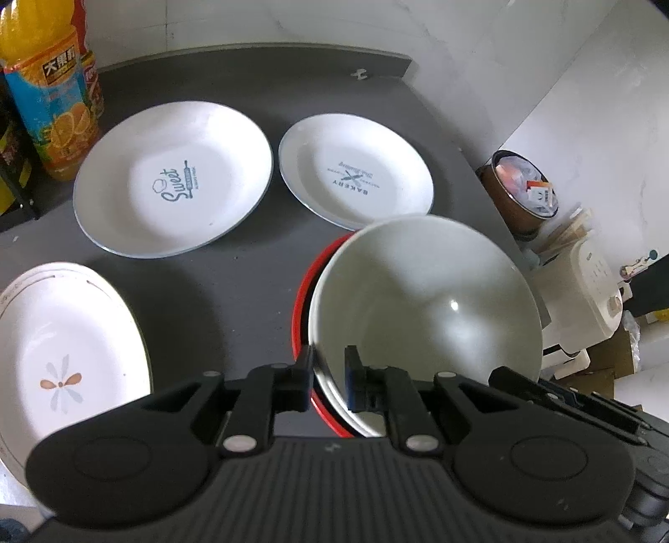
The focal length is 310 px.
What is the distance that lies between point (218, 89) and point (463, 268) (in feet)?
1.320

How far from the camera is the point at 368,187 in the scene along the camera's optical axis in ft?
1.133

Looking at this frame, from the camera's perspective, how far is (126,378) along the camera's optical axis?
0.195 m

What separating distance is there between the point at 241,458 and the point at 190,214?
0.889 ft

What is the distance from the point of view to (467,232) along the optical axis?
0.197 m

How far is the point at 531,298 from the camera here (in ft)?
0.599

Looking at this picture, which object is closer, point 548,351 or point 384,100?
point 384,100

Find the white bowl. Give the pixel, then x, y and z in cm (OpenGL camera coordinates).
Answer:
(423, 308), at (6.7, -2.2, -22.4)

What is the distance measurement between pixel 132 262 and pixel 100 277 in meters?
0.050

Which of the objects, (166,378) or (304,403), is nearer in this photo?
(304,403)

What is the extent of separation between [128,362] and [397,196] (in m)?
0.324

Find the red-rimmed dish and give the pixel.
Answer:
(302, 293)

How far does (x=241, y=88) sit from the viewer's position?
375 mm

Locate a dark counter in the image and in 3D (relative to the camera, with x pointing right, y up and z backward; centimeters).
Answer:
[234, 293], at (-8.6, -1.2, -26.2)

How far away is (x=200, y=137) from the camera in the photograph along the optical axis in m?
0.306

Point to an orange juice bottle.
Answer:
(47, 95)

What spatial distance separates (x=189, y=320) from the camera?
0.242 meters

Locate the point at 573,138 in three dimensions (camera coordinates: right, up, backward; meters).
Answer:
(0.714, 0.419, -0.641)

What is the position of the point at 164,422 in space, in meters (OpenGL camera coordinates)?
(-0.040, -0.034, -0.060)

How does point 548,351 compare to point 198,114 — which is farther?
point 548,351

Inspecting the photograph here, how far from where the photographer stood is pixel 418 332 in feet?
0.731

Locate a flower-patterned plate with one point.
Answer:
(62, 354)
